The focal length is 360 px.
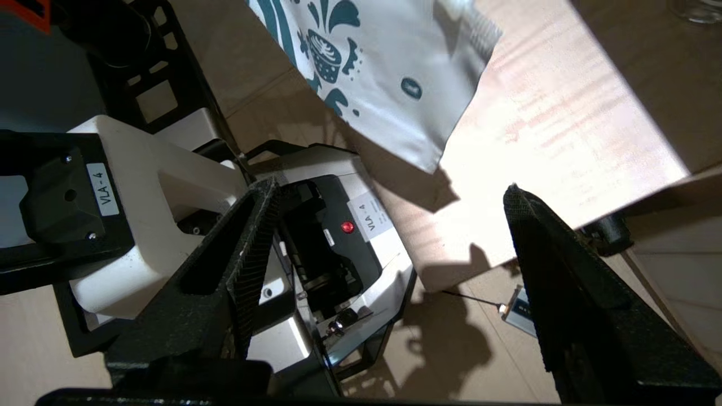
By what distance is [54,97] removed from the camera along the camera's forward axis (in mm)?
953

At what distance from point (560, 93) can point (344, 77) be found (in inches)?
8.10

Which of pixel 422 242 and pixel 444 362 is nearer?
pixel 422 242

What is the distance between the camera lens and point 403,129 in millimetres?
168

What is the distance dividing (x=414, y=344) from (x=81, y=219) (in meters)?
0.968

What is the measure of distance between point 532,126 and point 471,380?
92.4 centimetres

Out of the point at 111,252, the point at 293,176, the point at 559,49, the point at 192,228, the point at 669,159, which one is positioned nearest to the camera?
the point at 111,252

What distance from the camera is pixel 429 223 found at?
0.296 metres

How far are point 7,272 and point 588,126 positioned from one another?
1.270 ft

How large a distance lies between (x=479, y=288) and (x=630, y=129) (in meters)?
0.827

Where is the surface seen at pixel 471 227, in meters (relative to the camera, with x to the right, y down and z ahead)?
(0.085, 0.020, 0.288)

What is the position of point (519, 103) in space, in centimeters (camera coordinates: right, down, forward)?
(12.6, -8.0, 29.2)

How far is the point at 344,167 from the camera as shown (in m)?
0.863

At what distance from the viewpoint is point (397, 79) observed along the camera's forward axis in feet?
0.487

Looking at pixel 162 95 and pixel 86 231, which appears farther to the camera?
pixel 162 95

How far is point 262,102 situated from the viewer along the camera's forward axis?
1.250 metres

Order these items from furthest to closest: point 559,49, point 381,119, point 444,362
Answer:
point 444,362, point 559,49, point 381,119

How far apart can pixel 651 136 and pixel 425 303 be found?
2.832 ft

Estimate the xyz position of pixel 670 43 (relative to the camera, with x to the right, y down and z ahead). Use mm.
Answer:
(234, -121, 275)

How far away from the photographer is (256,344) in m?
0.447

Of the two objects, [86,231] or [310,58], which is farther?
[86,231]

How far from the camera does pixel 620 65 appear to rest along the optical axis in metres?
0.280

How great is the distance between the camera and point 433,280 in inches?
11.74
